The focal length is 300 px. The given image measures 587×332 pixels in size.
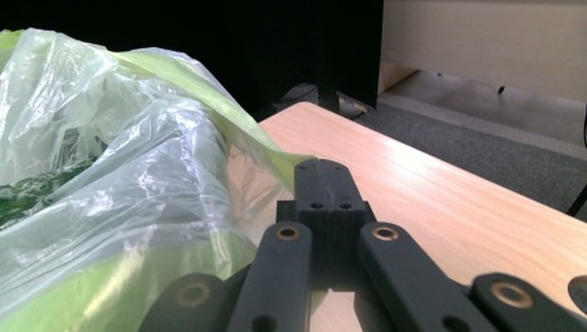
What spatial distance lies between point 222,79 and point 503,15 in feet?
4.112

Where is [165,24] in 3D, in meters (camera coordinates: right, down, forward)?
(-0.515, -0.576, 1.214)

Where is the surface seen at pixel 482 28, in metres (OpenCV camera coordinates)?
(0.821, -0.593, 1.284)

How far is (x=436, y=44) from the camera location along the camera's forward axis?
1.485 meters

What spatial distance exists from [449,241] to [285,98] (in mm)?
1669

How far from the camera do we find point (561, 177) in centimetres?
118.5

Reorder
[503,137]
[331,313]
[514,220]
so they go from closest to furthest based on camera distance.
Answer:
[331,313], [514,220], [503,137]

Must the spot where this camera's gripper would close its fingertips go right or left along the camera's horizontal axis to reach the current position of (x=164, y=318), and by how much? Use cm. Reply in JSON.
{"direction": "left", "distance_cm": 3.0}

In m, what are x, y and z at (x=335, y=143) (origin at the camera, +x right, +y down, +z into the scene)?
(0.077, -0.040, 0.534)

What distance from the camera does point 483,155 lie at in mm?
1361

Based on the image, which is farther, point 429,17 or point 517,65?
point 429,17

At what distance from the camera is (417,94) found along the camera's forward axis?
1.887 m

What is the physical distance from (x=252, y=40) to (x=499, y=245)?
1450 mm

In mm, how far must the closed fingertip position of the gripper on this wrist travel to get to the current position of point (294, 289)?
61

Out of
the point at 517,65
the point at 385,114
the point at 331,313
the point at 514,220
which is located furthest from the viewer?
the point at 385,114

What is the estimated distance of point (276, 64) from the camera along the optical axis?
1675 mm

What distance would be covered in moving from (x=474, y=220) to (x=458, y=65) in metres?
1.361

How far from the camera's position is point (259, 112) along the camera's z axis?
1.777 metres

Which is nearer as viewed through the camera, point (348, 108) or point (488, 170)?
point (488, 170)

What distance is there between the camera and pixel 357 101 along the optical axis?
5.455ft

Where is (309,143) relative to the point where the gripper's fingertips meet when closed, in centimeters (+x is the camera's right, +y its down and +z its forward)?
(2.2, -4.9, 43.6)

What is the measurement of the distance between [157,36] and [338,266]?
4.531ft

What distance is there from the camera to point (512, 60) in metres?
1.262

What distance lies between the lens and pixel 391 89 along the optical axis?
2.003m

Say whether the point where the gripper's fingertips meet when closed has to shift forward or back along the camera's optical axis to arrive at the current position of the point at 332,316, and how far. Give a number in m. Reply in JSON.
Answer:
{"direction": "forward", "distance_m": 0.191}

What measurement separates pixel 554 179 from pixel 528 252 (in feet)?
3.870
